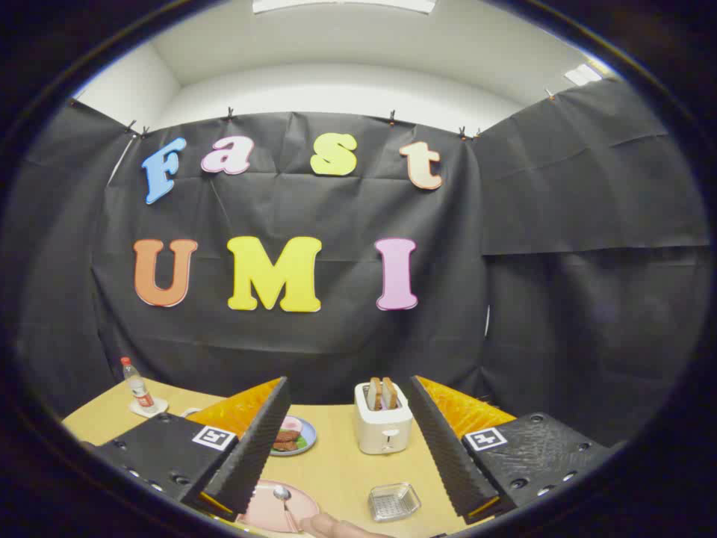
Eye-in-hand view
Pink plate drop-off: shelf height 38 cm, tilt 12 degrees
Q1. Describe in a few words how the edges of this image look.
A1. Dark, with a rounded fisheye border

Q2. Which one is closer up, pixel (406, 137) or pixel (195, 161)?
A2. pixel (195, 161)

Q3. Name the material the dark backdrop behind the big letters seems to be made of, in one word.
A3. Fabric

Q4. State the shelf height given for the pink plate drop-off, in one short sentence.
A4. The shelf height is 38 cm.

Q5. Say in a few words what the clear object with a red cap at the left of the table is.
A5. A plastic drink bottle

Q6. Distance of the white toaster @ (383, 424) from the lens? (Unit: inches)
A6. 16.2 inches

